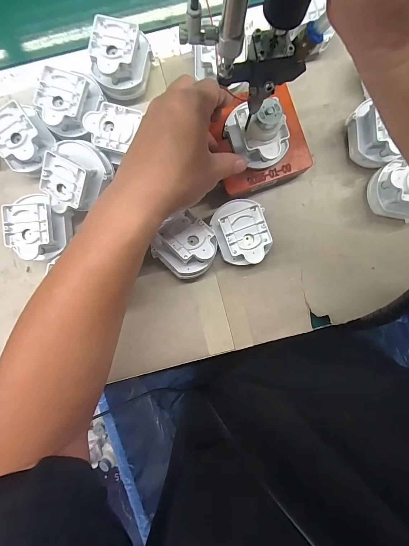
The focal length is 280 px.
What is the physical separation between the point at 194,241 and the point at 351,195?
0.655 ft

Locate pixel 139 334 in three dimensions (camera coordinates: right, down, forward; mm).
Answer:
(-76, 72, 322)

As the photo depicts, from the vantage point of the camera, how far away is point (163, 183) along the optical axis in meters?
0.20

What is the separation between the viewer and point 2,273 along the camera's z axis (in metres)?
0.32

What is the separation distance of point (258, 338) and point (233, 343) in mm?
31

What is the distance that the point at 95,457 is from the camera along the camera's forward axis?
1.881 ft

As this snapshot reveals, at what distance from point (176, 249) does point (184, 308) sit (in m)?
0.09

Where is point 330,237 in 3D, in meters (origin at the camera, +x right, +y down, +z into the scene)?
(0.151, -0.042, 0.329)

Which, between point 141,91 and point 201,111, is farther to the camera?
point 141,91

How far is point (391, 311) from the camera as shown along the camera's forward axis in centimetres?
25.9

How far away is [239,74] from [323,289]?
242 millimetres

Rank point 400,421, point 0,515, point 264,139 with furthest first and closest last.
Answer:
1. point 264,139
2. point 400,421
3. point 0,515

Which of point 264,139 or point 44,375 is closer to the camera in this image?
point 44,375

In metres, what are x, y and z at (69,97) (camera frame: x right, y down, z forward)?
(-0.136, -0.175, 0.276)

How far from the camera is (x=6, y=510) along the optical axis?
178 millimetres

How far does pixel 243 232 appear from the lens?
0.922 ft

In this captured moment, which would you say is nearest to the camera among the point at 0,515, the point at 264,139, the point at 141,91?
the point at 0,515

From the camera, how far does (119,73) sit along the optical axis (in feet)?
0.96

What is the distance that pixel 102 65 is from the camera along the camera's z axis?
27.3 centimetres

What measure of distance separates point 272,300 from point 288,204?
0.12 metres

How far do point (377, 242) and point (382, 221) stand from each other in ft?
0.08

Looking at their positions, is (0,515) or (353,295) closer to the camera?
(0,515)

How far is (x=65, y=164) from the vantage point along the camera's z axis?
26.9 centimetres
